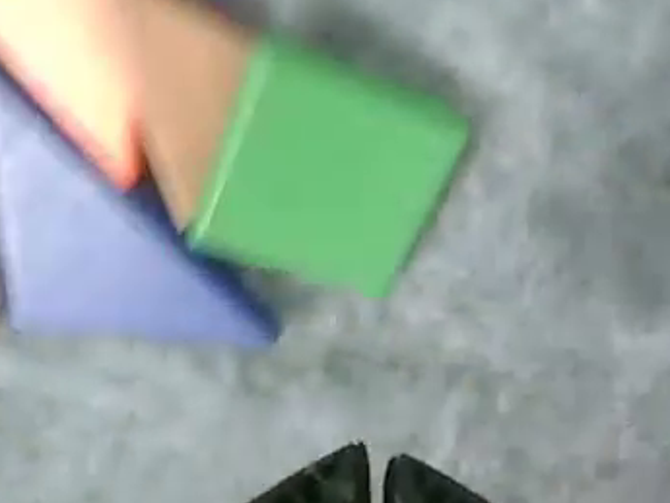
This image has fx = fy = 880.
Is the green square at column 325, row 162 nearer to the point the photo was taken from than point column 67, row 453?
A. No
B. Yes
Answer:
B. Yes
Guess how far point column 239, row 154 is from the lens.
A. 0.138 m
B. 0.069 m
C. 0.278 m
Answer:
A. 0.138 m
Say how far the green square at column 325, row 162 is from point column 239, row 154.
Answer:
0.013 m
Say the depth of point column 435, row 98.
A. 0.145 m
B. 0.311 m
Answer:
A. 0.145 m
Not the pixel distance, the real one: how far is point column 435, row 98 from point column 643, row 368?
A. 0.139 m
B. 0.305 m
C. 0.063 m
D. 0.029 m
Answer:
C. 0.063 m
